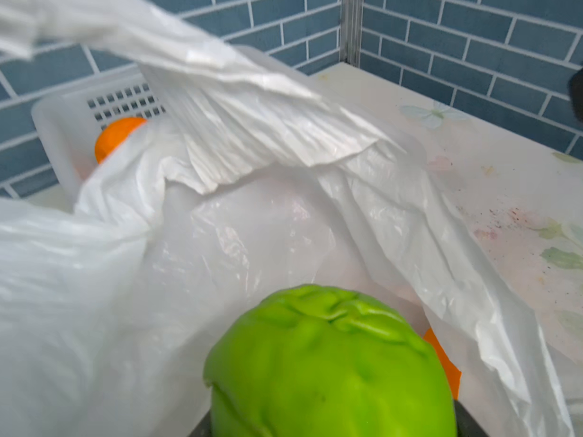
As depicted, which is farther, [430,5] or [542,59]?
[430,5]

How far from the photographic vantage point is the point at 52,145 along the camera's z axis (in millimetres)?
325

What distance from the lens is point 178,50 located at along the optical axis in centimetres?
8.6

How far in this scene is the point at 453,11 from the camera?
53.0 centimetres

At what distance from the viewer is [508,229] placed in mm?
349

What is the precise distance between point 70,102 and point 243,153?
1.183 feet

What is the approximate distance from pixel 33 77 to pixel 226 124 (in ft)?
1.421

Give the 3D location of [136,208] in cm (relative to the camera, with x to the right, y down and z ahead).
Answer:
(-5.3, -0.3, 12.1)

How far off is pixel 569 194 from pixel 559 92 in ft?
0.600

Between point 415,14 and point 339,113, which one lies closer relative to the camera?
point 339,113

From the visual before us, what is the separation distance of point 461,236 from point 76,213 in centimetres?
14.0

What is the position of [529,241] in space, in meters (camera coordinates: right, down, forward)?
(0.277, 0.026, 0.335)

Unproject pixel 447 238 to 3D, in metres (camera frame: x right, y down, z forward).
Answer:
(0.068, 0.009, 0.129)

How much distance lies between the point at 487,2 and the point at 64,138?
0.615 metres

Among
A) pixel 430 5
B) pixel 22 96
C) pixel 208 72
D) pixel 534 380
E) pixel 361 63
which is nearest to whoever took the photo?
pixel 208 72

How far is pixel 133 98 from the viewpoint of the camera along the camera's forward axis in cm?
42.9

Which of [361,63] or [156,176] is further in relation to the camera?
[361,63]

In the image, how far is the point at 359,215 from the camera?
0.148 metres

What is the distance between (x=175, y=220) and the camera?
0.474 feet

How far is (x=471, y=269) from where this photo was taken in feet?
0.416

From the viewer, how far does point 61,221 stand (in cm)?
9.6

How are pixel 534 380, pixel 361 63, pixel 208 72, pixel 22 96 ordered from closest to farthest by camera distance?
1. pixel 208 72
2. pixel 534 380
3. pixel 22 96
4. pixel 361 63

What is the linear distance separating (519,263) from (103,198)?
1.226 feet
